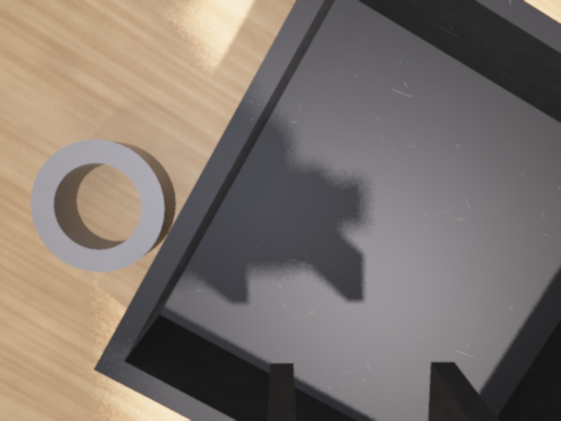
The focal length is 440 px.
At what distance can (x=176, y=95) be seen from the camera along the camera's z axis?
0.582ft

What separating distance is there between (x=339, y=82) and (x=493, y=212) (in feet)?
0.269

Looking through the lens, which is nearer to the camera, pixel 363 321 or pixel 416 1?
pixel 416 1

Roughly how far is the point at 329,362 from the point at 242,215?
0.236 feet

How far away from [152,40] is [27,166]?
0.071m

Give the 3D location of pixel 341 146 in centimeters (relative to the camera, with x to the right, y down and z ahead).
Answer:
(2.4, -2.5, 17.7)

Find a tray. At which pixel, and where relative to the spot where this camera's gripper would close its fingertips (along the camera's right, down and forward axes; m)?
(368, 224), offset (0.013, -0.046, 0.052)

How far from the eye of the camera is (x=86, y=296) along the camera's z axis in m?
0.186

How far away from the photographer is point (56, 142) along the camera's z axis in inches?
7.05

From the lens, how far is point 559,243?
0.182 m

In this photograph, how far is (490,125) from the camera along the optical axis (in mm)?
177

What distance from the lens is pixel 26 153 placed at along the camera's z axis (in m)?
0.179

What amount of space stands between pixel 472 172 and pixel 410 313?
0.063 metres

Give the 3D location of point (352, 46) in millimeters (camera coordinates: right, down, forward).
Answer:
(28, -64, 173)

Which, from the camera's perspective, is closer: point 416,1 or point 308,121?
point 416,1

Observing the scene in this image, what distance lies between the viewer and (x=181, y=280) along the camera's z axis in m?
0.182

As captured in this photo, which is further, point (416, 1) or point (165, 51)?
point (165, 51)

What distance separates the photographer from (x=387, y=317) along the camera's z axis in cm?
18.5
